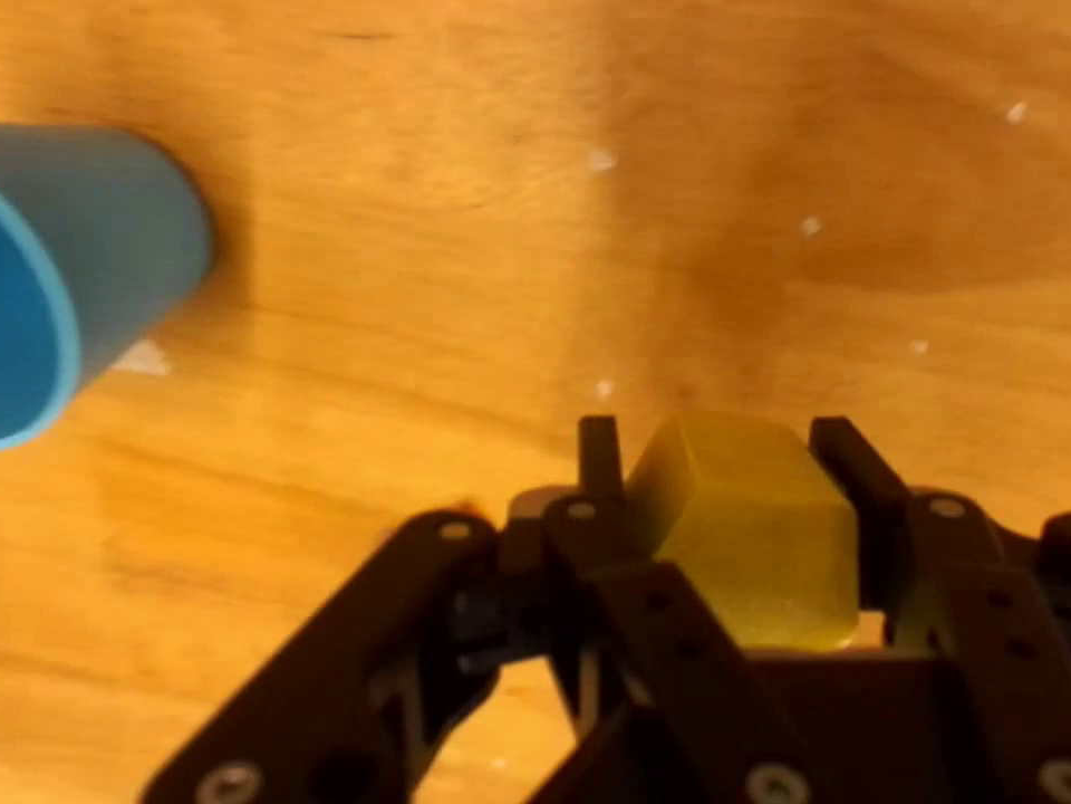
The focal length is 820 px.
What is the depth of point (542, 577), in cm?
11.8
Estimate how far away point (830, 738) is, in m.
0.085
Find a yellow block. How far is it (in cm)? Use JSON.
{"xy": [741, 511], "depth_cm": 13.8}
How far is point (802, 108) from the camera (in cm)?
22.8
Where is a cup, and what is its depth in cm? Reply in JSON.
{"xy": [37, 230], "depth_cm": 18.0}
